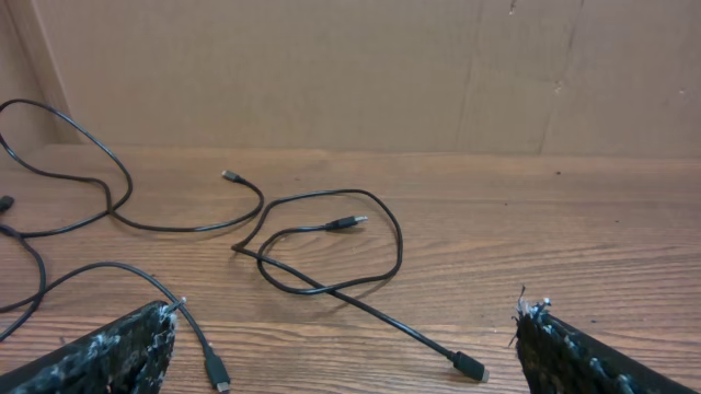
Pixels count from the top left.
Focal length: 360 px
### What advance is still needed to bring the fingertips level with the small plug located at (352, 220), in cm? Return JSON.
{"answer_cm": 29.4}

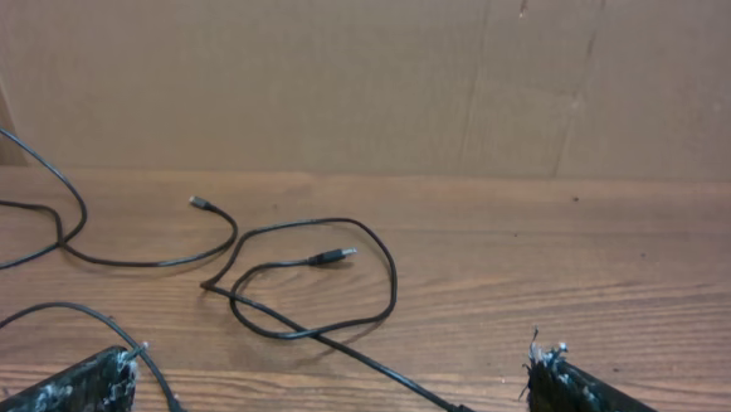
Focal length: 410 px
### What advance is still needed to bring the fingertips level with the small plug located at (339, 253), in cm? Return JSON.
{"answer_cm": 29.2}

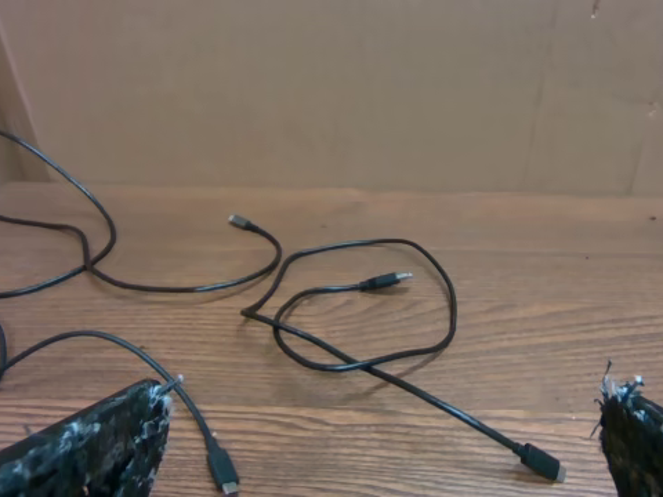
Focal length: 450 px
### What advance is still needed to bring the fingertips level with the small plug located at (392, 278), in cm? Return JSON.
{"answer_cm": 29.4}

